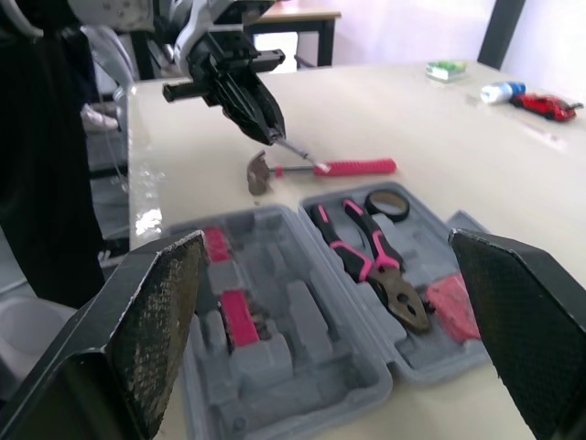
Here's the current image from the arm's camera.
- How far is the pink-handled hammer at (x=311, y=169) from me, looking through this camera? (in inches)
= 17.0
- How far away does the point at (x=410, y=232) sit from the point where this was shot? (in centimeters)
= 33.0
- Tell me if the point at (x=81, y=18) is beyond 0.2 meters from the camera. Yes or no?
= yes
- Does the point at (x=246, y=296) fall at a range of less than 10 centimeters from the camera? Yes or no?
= no
